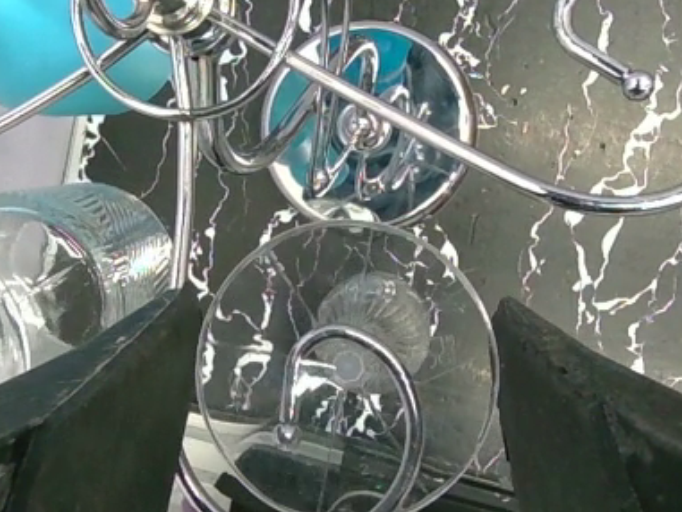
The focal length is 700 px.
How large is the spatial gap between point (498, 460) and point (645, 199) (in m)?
0.38

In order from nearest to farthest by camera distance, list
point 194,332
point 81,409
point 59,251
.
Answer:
point 81,409
point 194,332
point 59,251

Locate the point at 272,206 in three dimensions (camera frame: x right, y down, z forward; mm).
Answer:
(-47, -35, 491)

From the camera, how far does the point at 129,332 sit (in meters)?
0.12

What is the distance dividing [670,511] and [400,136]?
1.288ft

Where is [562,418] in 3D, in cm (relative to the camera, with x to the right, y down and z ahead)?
(3.1, 2.3, 9.9)

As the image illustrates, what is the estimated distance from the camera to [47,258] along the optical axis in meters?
0.18

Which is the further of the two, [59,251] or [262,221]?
[262,221]

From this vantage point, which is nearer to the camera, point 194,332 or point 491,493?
point 194,332

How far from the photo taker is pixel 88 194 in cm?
23.5

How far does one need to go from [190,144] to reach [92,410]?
0.272ft

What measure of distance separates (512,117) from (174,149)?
0.24 meters

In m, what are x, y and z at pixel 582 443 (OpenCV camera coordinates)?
(0.031, 0.024, 0.090)

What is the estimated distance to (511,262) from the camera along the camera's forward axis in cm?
46.5

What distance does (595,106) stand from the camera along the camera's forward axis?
0.45 metres

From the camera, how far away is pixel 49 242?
0.614ft

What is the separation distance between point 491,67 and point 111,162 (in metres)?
0.28

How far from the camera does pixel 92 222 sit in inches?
8.34

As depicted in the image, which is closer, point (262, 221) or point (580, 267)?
point (580, 267)

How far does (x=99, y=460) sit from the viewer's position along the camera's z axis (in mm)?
93

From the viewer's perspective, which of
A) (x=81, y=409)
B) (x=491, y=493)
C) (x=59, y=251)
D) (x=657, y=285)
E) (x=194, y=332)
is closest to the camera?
(x=81, y=409)

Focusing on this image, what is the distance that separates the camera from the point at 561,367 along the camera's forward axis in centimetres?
10.2

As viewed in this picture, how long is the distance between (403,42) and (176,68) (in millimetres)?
309
